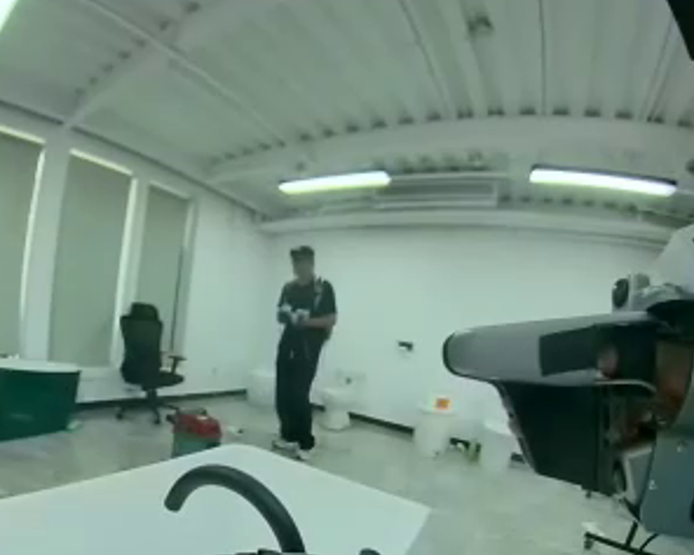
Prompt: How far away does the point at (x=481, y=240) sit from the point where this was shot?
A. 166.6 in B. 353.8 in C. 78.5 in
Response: A

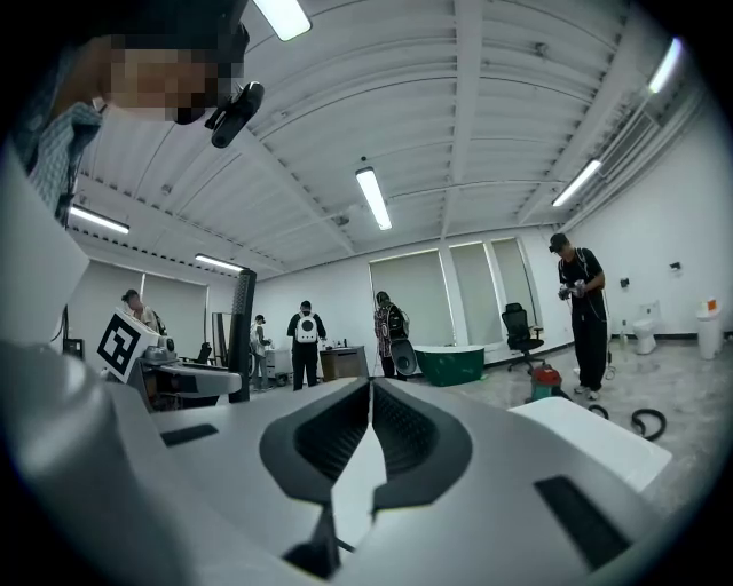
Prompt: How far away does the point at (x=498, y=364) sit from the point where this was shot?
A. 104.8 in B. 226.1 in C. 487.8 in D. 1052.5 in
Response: A

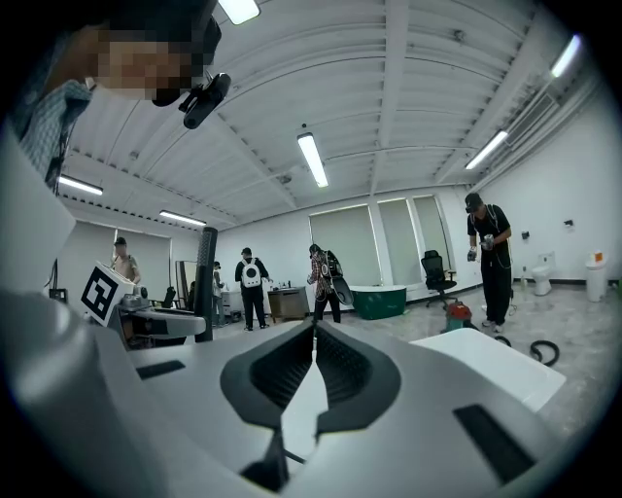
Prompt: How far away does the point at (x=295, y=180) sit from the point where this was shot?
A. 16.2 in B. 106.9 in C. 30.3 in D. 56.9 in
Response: B

